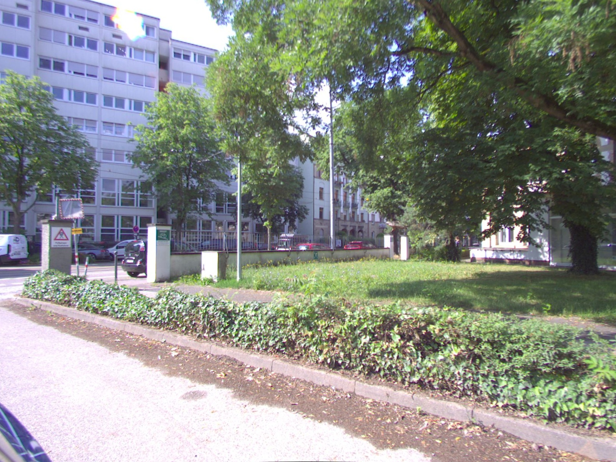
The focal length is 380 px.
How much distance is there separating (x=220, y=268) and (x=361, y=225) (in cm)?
6324

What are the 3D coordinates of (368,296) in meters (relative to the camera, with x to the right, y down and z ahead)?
(1.35, 1.40, 8.51)

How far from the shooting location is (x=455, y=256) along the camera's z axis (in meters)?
21.7

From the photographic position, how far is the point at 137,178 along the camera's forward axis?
4079 centimetres

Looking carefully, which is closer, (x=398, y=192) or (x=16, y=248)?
(x=16, y=248)

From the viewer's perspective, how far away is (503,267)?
1872 centimetres

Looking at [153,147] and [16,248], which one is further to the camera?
[153,147]

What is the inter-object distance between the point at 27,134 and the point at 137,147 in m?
17.6

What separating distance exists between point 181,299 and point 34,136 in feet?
68.5

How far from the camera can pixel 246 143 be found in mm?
7384

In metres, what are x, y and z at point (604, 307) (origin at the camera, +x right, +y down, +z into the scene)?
(5.19, 1.31, 6.68)

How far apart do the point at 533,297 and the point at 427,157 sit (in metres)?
5.68

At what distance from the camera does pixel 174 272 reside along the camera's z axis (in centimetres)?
1201

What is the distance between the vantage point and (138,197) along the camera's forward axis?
134 ft

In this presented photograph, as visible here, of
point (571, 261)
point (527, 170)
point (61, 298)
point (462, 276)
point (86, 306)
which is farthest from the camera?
point (571, 261)

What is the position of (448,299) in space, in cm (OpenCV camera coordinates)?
(293, 138, 797)

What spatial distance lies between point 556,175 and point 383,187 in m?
24.7

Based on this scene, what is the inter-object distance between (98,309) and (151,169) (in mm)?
37991

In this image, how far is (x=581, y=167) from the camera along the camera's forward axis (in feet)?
31.3

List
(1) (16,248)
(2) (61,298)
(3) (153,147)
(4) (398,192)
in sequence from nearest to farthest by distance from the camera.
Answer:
(2) (61,298), (1) (16,248), (4) (398,192), (3) (153,147)

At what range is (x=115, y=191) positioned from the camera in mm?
43860

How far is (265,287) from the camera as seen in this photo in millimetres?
10367

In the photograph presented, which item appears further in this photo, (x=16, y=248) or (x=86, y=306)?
(x=16, y=248)
